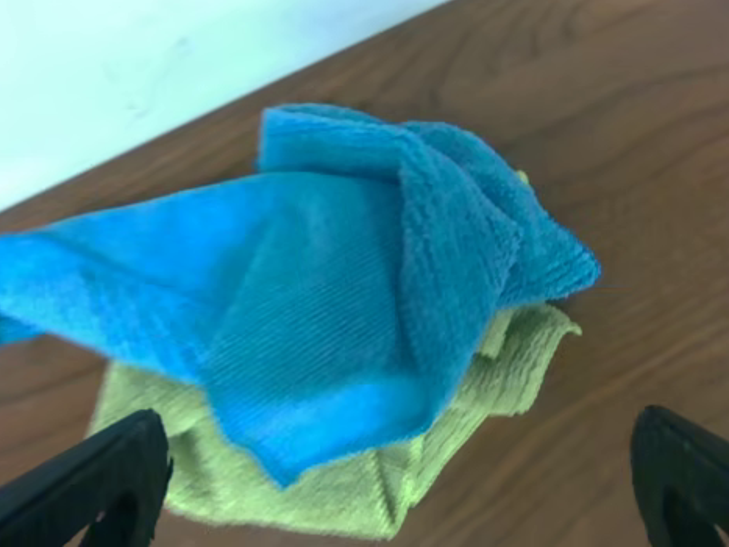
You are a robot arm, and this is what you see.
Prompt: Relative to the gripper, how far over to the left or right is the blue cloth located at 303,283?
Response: left 3 centimeters

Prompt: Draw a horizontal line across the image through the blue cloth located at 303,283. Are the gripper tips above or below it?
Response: below

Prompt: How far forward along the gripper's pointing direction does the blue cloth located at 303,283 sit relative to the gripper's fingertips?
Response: 9 centimeters

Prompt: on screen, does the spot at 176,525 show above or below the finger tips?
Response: below

